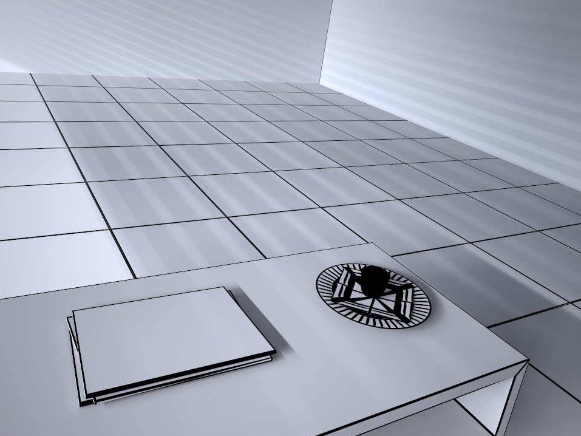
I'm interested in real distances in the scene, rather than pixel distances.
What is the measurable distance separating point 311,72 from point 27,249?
5.27 metres

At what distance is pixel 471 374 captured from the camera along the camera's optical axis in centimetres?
133

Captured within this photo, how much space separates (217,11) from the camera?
5.95 meters

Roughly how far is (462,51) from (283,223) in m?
3.15

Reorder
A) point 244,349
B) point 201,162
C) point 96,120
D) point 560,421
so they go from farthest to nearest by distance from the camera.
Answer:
point 96,120, point 201,162, point 560,421, point 244,349

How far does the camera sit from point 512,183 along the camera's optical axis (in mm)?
4158

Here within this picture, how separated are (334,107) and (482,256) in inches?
131

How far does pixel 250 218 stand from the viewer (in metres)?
2.88

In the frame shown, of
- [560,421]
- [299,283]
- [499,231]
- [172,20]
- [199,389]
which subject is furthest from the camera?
[172,20]

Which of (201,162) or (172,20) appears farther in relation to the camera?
(172,20)

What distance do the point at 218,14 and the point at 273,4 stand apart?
0.73m

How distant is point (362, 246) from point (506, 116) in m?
3.41

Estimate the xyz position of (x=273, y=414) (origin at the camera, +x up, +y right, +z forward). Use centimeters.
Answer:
(-39, -3, 113)

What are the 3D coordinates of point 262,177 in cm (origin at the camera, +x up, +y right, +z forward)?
(26, -18, 348)

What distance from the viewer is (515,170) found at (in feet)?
14.8

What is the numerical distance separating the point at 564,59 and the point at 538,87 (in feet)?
1.00

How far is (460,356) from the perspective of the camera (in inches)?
54.9

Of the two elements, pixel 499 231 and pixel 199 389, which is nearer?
pixel 199 389

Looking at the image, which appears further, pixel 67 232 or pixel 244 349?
pixel 67 232

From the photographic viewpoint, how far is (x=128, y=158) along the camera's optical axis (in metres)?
3.44

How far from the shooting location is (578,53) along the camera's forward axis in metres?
4.06

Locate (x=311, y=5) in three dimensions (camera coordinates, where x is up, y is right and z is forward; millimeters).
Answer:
(2670, 262, 6503)

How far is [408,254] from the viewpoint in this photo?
2768mm
